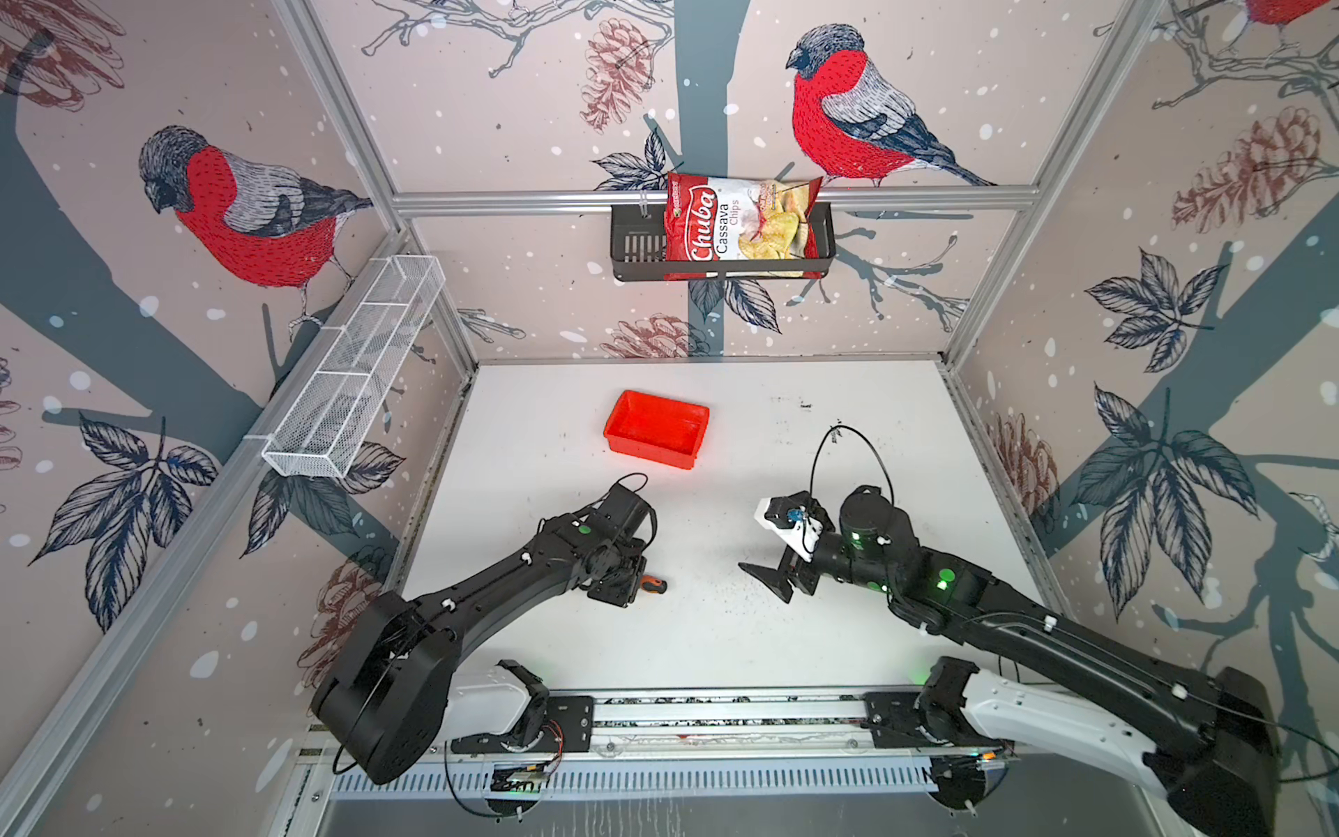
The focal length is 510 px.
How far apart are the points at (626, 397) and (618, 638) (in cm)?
47.6
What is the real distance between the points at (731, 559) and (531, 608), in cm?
44.9
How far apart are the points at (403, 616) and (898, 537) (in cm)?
48.9
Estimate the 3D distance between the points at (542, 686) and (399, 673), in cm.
27.9
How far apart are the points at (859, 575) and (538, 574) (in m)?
0.372
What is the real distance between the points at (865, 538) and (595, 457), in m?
0.633
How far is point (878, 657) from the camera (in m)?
0.801
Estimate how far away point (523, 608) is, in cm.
53.0
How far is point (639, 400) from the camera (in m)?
1.105
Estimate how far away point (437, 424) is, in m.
1.155
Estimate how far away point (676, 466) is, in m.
1.035
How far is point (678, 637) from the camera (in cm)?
84.1
